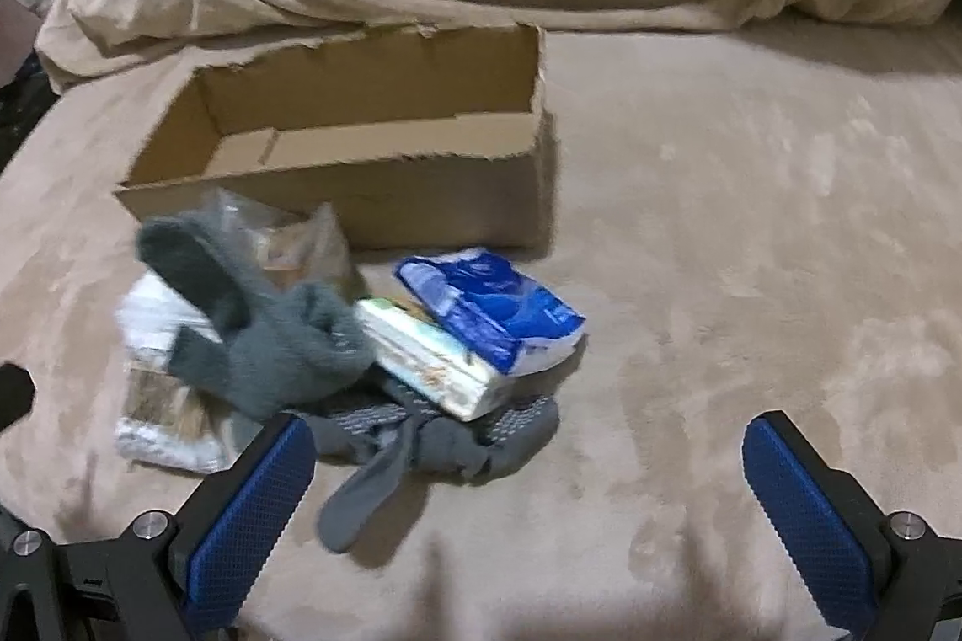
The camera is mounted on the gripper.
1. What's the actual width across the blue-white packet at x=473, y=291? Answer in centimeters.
roughly 7.2 centimeters
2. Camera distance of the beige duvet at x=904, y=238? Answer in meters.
roughly 0.260 meters
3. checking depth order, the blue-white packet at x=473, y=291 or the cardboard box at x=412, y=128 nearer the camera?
the blue-white packet
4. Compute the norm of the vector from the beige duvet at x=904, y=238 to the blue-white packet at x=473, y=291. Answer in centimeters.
roughly 26.1 centimeters
